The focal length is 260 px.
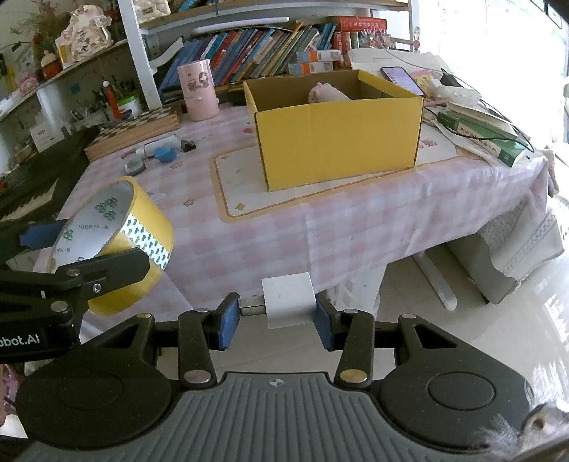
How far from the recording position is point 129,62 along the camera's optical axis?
74.8 centimetres

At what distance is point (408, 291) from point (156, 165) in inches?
41.08

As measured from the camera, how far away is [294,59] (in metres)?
0.762

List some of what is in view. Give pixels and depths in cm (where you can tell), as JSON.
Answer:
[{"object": "white charger plug", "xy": [289, 299], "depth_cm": 12.6}, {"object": "open yellow box", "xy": [338, 142], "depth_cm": 32.6}, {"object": "keyboard", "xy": [28, 185]}, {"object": "pink plush toy", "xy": [327, 93], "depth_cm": 42.1}, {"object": "phone", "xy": [398, 76], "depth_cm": 58.4}]

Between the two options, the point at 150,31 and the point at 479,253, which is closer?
the point at 150,31

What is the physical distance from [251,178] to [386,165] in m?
0.203

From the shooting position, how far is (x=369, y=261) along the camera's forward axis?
1.425 ft

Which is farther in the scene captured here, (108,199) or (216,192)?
(216,192)

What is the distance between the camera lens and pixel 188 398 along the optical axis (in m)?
0.048

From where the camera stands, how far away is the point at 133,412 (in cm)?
4.0

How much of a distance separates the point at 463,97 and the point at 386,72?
0.233m

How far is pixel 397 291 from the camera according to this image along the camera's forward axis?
40.59 inches

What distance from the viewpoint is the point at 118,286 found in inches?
4.45

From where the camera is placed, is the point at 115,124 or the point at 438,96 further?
the point at 115,124

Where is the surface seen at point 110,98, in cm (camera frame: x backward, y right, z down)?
(-63.0, -51.0, -42.7)

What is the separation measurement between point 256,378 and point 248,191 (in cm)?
33.2

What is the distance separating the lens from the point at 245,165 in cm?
42.7

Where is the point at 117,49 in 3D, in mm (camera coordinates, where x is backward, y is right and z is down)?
(-645, -558, -665)
